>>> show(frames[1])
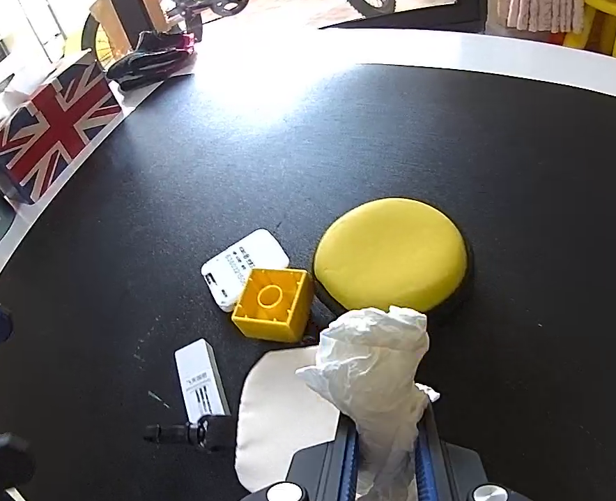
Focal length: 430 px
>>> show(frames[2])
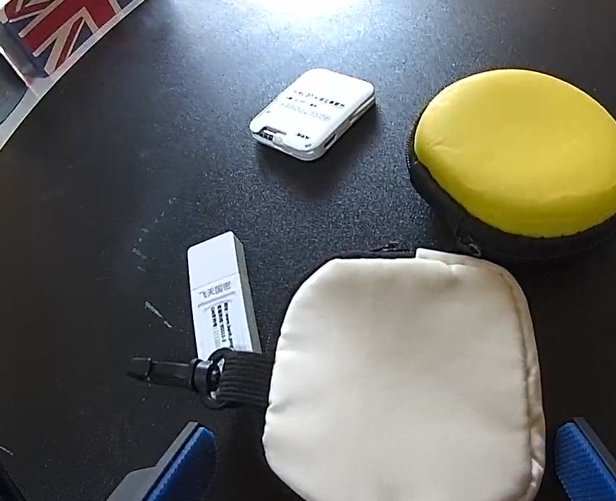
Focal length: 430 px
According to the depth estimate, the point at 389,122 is 0.171 m from the camera.
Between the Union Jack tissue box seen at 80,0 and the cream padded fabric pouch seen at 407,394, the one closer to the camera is the cream padded fabric pouch.
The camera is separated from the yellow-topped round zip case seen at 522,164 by 0.111 m.
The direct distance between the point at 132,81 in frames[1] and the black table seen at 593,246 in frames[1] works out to 0.548 m.
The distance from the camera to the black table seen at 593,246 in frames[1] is 0.199 m.
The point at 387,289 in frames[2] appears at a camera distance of 0.117 m.
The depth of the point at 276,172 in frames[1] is 0.307 m.
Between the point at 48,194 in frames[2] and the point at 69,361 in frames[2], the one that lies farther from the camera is the point at 48,194 in frames[2].
